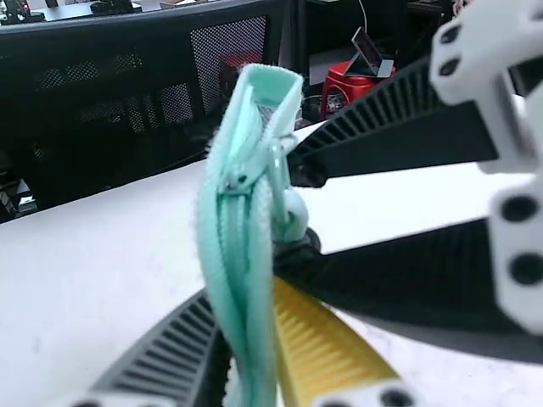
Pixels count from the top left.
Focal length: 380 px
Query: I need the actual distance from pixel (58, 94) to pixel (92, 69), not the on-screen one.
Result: approximately 5.9cm
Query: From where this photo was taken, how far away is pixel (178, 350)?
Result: approximately 9.3cm
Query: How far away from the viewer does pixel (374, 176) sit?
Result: approximately 47.2cm
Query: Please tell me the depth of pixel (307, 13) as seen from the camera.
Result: approximately 181.7cm
